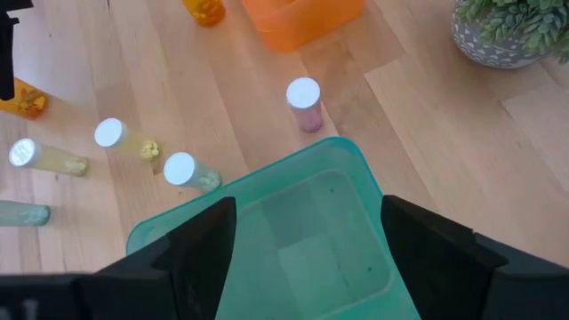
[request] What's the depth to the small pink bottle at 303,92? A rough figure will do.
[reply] 224 millimetres.
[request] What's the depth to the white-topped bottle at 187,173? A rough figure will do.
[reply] 222 millimetres.
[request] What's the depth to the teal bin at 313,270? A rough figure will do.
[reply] 248 millimetres.
